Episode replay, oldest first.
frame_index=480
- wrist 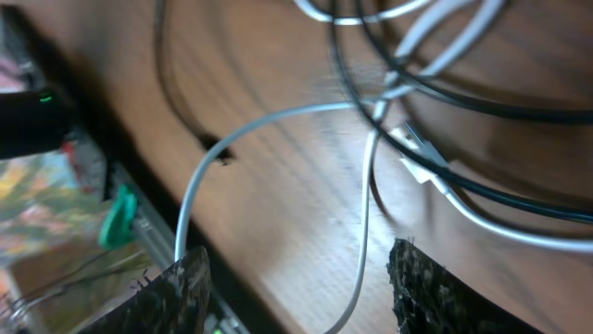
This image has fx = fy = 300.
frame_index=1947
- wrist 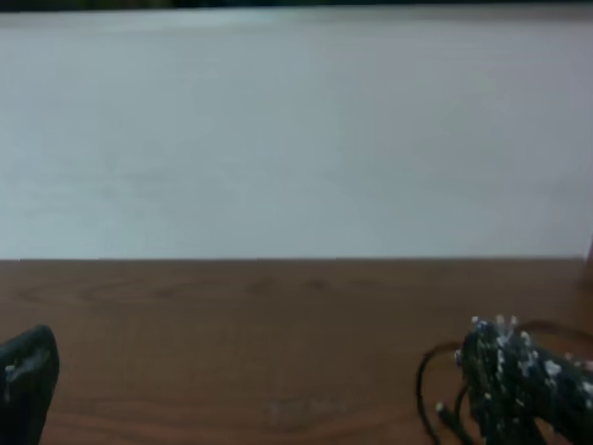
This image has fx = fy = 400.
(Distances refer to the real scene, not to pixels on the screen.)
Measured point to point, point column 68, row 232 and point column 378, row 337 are 49.7 centimeters apart.
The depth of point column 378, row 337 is 49.6 centimeters.
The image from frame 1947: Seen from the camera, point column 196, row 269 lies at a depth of 62.8 centimeters.
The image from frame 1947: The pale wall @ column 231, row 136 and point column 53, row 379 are 53.0 centimeters apart.
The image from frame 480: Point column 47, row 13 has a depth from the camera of 34.0 centimeters.
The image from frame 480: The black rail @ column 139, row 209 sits 27.3 centimeters from the camera.
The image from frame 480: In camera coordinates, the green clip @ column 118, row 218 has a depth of 28.0 centimeters.
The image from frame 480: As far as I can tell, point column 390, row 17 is 12.4 centimeters from the camera.
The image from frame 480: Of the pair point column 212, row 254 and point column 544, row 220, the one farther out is point column 212, row 254.
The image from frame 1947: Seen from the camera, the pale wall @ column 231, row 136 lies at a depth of 58.8 centimeters.
